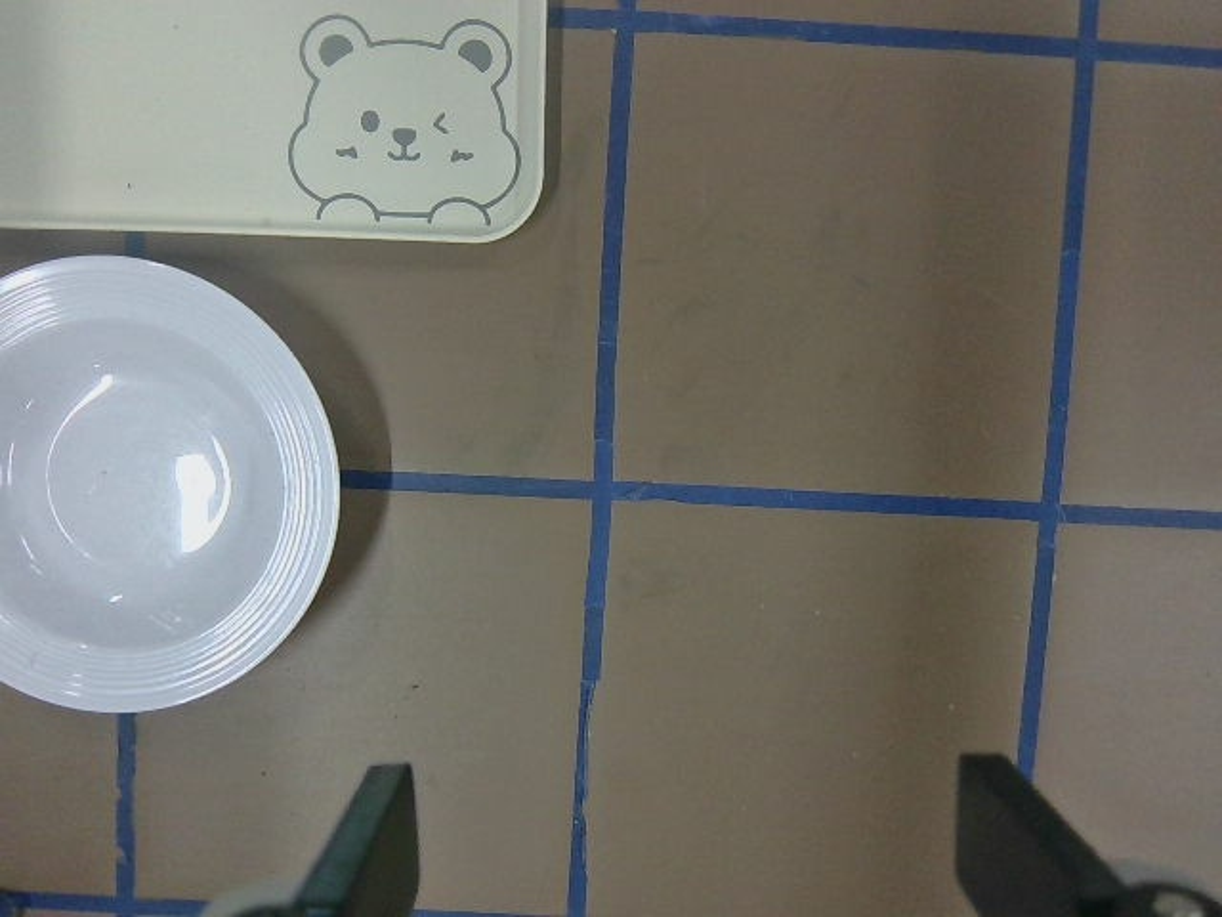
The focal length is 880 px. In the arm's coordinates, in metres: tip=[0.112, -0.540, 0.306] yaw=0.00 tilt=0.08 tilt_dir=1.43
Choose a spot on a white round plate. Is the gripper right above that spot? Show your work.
White round plate: at (172, 472)
Spot straight below the gripper: (634, 558)
Error right in the image ~ -0.238 m
Error up in the image ~ 0.051 m
Image right, in the arm's axes = (cos(yaw), sin(yaw)) = (cos(0.00), sin(0.00)) = (1.000, 0.000)
Image up, in the arm's axes = (-sin(yaw), cos(yaw)) = (0.000, 1.000)
Move = error right * image right + error up * image up = -0.238 * (1.000, 0.000) + 0.051 * (0.000, 1.000) = (-0.238, 0.051) m
New position = tip + move = (0.112, -0.540) + (-0.238, 0.051) = (-0.126, -0.489) m
Length of the move = sqrt((-0.238)**2 + 0.051**2) = 0.243 m
Lined up (within 0.02 m)? 0.243 >= 0.02, so no
